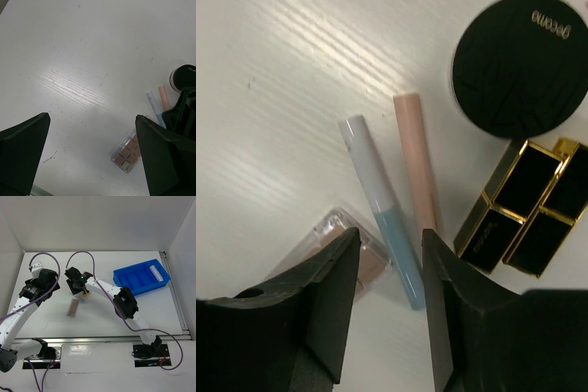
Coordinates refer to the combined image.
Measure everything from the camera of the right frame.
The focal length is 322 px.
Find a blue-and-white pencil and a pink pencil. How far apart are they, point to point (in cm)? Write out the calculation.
Blue-and-white pencil: at (375, 196), depth ≈ 18.9 cm
Pink pencil: at (414, 155), depth ≈ 18.0 cm
Gap across the image ≈ 3.2 cm
Depth gap = 18.9 − 18.0 = 0.9 cm
Straight-line distance = √(gap across the image² + depth gap²) = √(3.2² + 0.9²) = 3.3 cm
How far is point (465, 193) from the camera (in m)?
0.187
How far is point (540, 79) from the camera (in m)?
0.142
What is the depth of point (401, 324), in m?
0.217
